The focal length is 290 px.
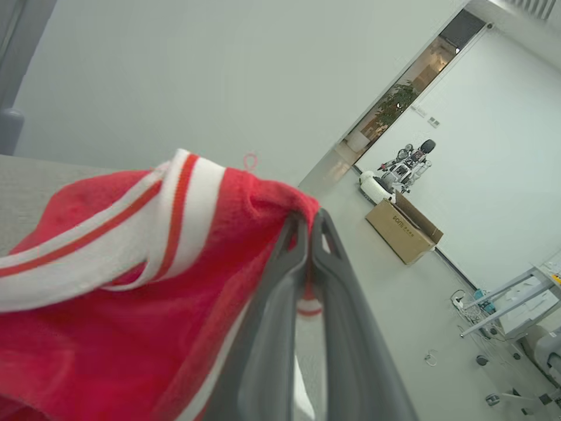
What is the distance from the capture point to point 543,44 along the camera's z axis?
282.9cm

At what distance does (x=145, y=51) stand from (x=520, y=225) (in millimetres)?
4243

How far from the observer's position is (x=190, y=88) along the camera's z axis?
715 mm

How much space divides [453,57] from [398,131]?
1.119 metres

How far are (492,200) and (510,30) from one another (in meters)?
2.040

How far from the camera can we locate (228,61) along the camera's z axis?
70.9 cm

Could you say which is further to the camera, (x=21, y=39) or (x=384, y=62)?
(x=384, y=62)

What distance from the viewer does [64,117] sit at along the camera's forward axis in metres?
0.620

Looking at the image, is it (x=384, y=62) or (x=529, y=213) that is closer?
(x=384, y=62)

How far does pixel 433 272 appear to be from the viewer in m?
2.914

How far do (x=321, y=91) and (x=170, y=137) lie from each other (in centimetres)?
51.2

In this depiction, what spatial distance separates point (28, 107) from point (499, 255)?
426.3cm

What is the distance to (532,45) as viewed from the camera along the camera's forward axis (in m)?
2.966

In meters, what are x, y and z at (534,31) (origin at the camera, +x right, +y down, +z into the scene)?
(2.762, -1.955, 2.759)

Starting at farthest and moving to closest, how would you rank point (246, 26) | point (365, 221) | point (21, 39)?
point (365, 221), point (246, 26), point (21, 39)

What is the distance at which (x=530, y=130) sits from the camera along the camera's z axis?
3185 millimetres

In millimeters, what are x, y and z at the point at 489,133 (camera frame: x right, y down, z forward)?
(2666, -982, 3410)

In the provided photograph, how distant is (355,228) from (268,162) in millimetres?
1568

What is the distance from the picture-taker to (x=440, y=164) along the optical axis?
371.3 cm

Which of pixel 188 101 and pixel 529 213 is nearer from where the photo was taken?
pixel 188 101

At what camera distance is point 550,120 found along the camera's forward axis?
3079 mm

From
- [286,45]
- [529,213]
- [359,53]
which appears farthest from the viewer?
[529,213]

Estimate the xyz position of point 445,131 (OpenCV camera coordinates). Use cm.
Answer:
(220.8, -105.4, 363.8)
